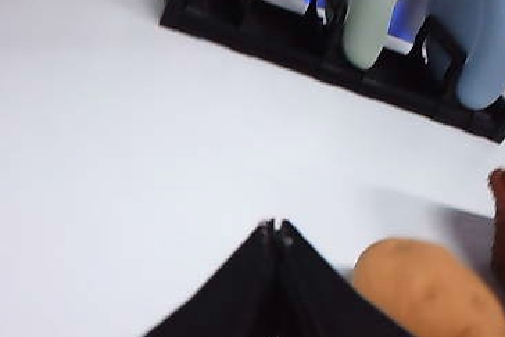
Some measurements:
Need the left-right offset of the tan potato located at <411, 279> wrt the fingertips. Give it in centimeters. Just the number. Positive means right. Answer: 7.1
In the approach direction, what's the distance between the fingertips and the tan potato located at <411, 279>? Give it in centimeters. Just the number. Answer: 16.5
